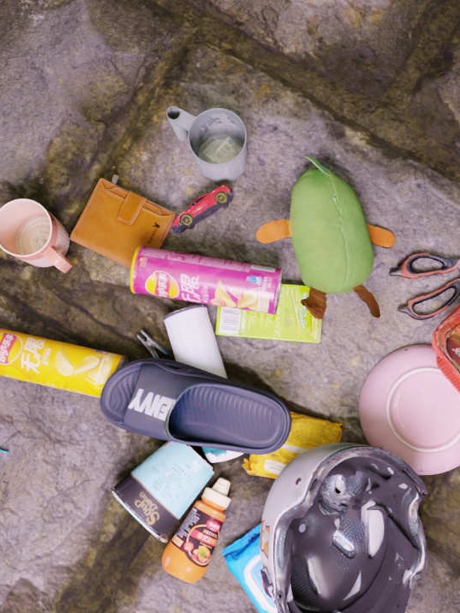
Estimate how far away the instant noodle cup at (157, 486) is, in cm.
110.5
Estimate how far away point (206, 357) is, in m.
1.095
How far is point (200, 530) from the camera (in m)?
1.083
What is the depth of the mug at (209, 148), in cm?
115.4
